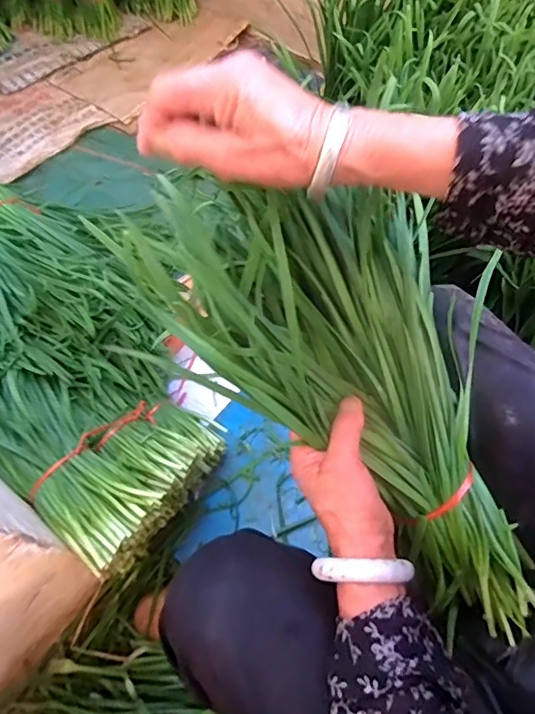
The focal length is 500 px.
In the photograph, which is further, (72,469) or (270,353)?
(72,469)

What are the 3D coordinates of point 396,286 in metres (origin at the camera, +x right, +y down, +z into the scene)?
(0.106, -0.058, 0.396)

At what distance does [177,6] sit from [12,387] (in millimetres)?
1373

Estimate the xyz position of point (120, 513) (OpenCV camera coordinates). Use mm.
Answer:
(-177, 187, 669)

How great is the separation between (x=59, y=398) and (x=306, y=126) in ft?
2.040

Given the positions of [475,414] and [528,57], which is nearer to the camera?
[475,414]

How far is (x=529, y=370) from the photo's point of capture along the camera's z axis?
43.3 centimetres

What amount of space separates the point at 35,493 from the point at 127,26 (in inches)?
58.52

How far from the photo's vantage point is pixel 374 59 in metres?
0.722

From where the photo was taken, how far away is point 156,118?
28.3cm

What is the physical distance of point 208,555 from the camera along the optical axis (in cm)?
41.1

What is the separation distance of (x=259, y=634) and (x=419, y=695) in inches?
4.17

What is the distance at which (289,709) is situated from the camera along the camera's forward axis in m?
0.349

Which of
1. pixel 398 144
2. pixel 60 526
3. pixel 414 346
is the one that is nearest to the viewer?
pixel 398 144

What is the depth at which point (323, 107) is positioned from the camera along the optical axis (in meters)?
0.275

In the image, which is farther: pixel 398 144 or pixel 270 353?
pixel 270 353

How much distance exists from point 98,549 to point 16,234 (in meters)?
0.546

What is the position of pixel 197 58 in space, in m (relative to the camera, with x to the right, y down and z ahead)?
(-0.203, -0.882, 1.401)

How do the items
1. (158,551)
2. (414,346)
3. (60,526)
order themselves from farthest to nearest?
(158,551) → (60,526) → (414,346)

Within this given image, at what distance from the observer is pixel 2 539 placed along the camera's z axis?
523 millimetres

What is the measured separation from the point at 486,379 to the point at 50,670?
0.699 metres

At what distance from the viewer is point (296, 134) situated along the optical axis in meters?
0.267

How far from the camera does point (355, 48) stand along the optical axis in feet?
2.295
